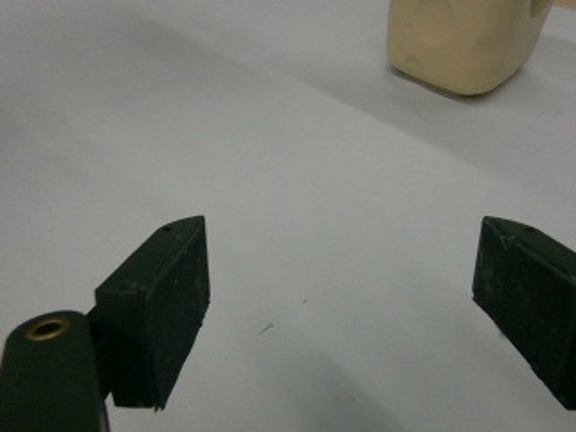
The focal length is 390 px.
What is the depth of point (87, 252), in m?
0.18
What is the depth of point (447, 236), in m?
0.18
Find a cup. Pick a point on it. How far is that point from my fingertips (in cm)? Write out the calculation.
Where the fingertips would meet: pixel (338, 238), depth ≈ 11.2 cm
Cup: pixel (463, 42), depth ≈ 22.3 cm
Ahead = object depth − fingertip depth = 22.3 − 11.2 = 11.1 cm
Right of the fingertips ≈ 8.1 cm
Down from the fingertips ≈ -10.6 cm
Total distance = √(ahead² + right² + down²) = √(11.1² + 8.1² + (-10.6)²) = 17.4 cm
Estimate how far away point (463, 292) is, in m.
0.16
